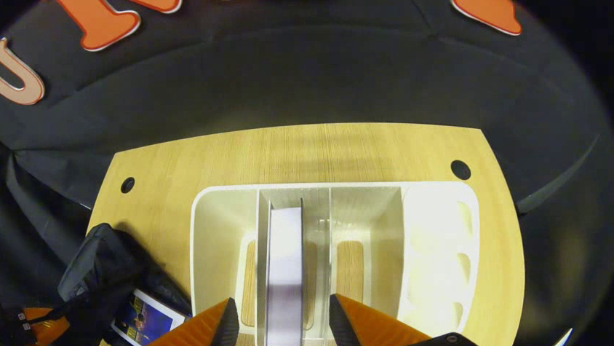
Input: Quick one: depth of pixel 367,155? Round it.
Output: 0.51 meters.
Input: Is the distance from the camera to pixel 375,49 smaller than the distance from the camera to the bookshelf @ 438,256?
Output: Nope.
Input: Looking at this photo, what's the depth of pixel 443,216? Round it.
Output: 0.25 meters.
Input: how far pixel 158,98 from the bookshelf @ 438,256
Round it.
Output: 0.54 meters.
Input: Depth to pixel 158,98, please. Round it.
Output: 0.37 meters.
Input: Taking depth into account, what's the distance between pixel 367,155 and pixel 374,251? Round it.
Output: 0.24 meters.
